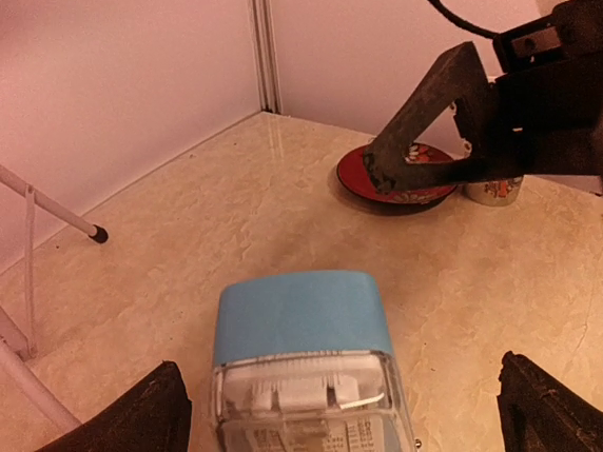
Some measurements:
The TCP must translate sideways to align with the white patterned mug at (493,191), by 18 cm to the right.
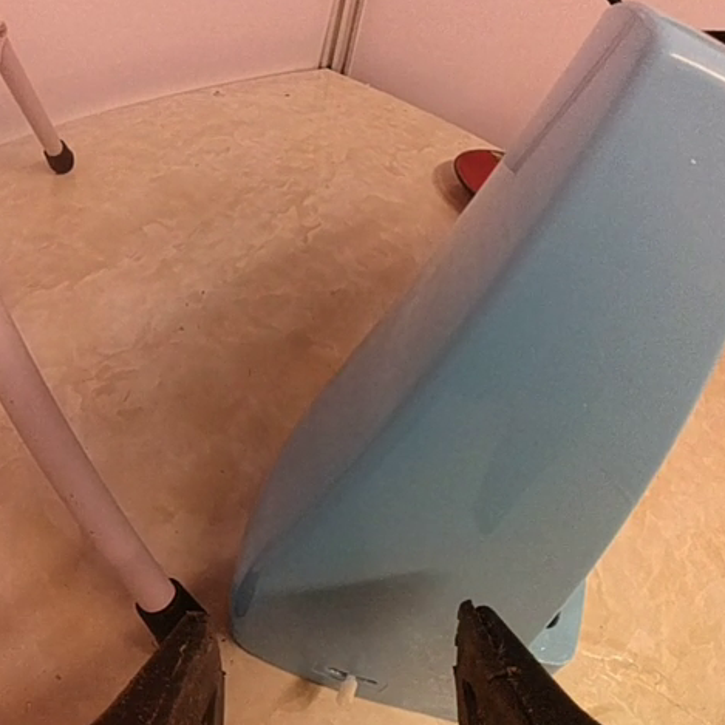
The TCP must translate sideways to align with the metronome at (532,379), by 3 cm to the right.
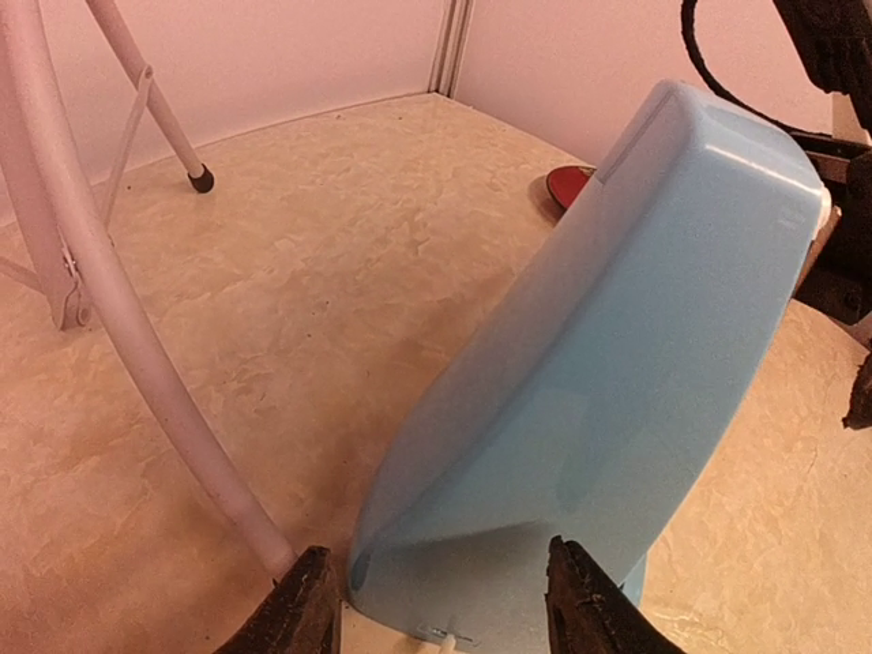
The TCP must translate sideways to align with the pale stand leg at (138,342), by 8 cm to the left.
